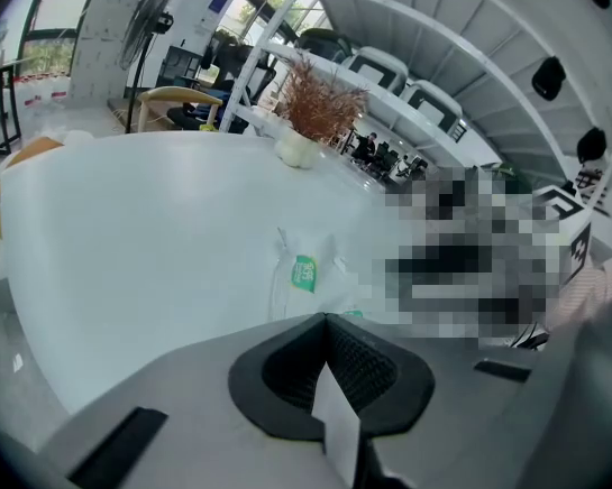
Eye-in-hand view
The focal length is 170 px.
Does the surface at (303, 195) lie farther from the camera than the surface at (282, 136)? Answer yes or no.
no
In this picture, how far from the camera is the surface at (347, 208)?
352 millimeters
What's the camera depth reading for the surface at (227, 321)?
105 millimeters
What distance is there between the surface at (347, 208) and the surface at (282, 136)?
222 millimeters
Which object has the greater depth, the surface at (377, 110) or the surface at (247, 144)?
the surface at (377, 110)
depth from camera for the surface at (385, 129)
927 millimeters
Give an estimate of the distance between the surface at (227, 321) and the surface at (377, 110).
998 millimeters
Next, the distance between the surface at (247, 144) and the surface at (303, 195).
189 millimeters
